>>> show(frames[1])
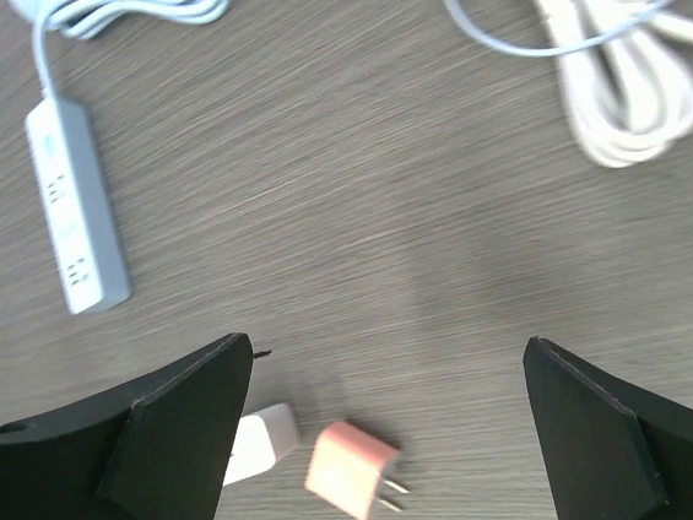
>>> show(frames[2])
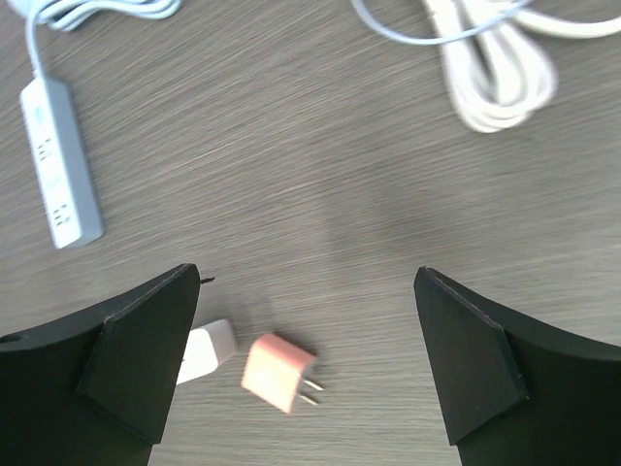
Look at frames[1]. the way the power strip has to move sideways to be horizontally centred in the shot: right.
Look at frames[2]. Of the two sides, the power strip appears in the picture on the left.
